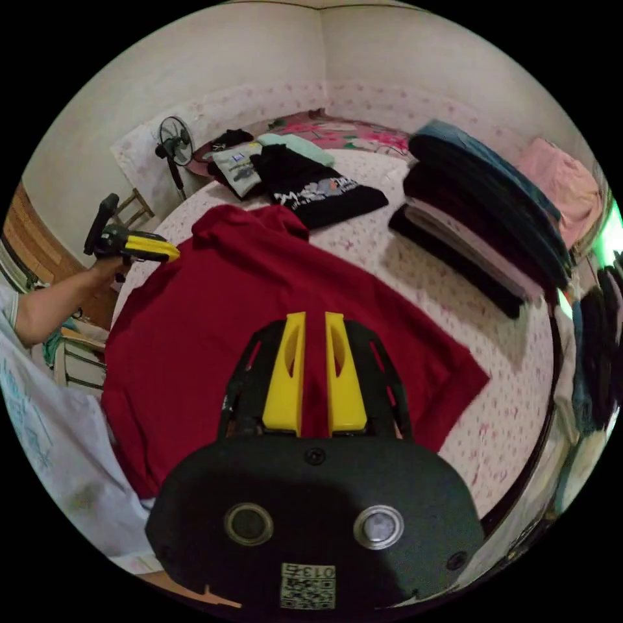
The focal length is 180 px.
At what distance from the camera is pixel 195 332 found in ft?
0.94

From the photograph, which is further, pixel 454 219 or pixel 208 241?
pixel 208 241

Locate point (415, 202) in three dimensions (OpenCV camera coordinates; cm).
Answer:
(19.2, -21.0, 26.7)

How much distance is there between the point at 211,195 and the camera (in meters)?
0.51

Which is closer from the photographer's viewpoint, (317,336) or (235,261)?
(317,336)

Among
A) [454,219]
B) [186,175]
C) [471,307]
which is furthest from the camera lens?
[186,175]

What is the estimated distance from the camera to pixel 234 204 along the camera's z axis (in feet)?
1.50

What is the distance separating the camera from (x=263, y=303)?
298mm

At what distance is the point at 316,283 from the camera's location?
30.5 centimetres

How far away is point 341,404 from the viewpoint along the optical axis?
65mm

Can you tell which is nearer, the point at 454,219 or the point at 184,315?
the point at 454,219

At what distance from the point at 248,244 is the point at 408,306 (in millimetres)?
302

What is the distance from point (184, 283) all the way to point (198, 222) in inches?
5.73

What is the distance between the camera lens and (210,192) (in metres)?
0.53

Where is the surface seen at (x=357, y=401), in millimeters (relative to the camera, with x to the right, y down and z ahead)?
(18, 34, 66)

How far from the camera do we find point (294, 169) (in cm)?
41.0

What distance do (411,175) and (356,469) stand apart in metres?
0.36

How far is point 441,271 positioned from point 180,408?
1.801 feet

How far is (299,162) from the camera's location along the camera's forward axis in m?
0.41

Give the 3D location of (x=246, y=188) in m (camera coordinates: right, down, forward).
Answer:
(-0.182, -0.348, 0.407)

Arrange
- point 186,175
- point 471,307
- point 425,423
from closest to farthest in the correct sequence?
point 425,423 → point 471,307 → point 186,175

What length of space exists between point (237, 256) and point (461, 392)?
0.45 metres

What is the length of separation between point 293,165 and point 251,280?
37.4 cm
